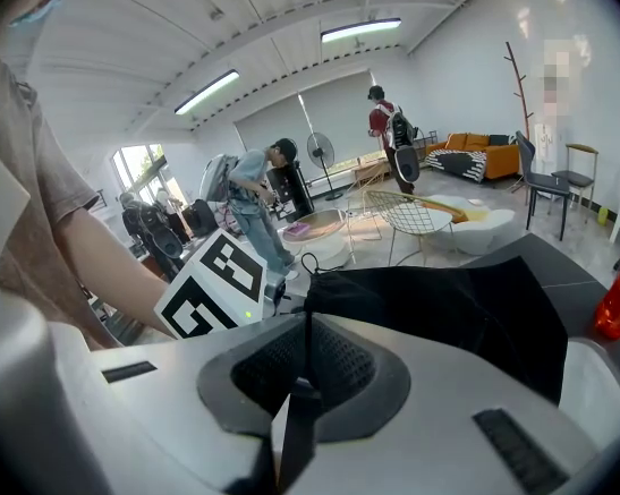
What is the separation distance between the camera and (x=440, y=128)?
2641mm

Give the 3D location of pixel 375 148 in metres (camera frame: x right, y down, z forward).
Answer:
(1.545, -2.284, 3.463)

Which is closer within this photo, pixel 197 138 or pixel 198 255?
pixel 198 255

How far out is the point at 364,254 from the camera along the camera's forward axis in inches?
63.15

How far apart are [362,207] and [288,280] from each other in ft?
5.192

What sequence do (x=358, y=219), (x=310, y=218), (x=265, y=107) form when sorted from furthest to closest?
1. (x=265, y=107)
2. (x=358, y=219)
3. (x=310, y=218)

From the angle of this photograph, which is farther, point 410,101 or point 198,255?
point 410,101

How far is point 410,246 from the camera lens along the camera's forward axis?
4.690 feet

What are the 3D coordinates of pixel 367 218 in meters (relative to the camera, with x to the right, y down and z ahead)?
(0.764, -0.383, 2.165)

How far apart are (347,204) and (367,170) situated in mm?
1185

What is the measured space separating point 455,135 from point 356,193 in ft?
7.483

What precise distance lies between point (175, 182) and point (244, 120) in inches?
118.62

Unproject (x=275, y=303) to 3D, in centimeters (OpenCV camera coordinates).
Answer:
(-3.3, 5.5, 16.5)

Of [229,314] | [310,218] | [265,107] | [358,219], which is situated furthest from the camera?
[265,107]

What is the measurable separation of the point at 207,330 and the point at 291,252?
6.358 feet

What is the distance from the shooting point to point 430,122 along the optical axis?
278.1 cm

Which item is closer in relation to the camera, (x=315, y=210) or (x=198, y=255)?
(x=198, y=255)

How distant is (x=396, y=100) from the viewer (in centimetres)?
273.6

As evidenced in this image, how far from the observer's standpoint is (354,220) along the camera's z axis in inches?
88.47

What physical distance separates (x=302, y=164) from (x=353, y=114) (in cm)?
166.1

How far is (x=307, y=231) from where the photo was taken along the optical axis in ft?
4.626

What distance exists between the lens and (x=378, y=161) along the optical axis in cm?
331.4

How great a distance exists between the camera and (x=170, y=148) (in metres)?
3.610
